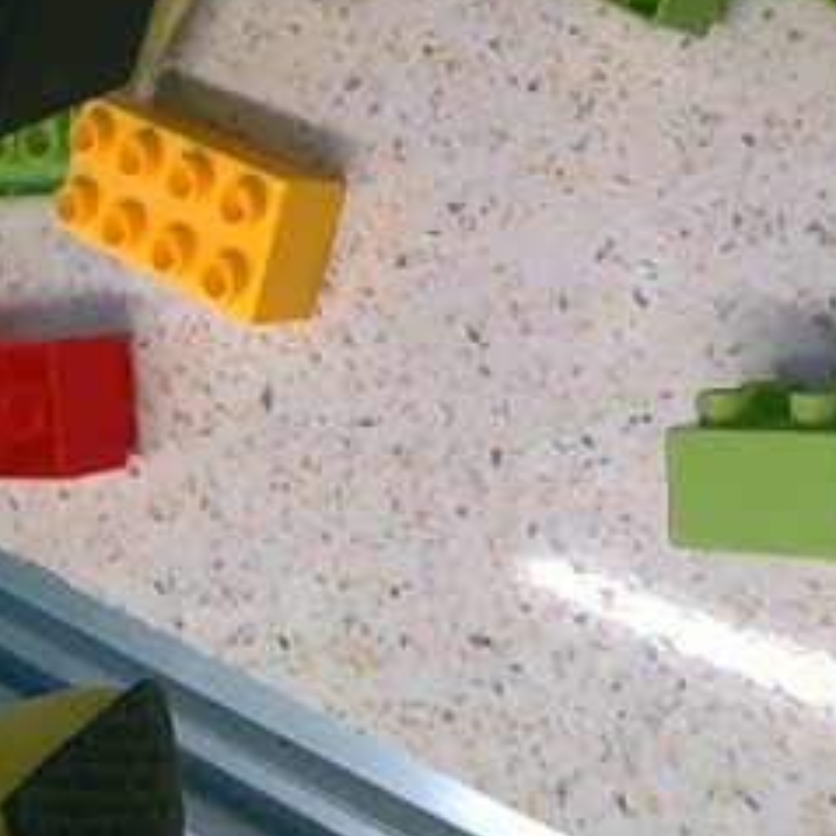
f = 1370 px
### Moving the yellow lego near <201, 211> horizontally to reach the small green brick near <785, 473>: right or left?
[a] right [b] left
[a] right

### Regarding the picture, is the small green brick near <785, 473> down or up from the yellow lego near <201, 211>?
[a] up [b] down
[b] down

### Hey, quick question: would the yellow lego near <201, 211> be too wide for the gripper if the fingers open to 0.02m?
[a] No [b] Yes
[b] Yes

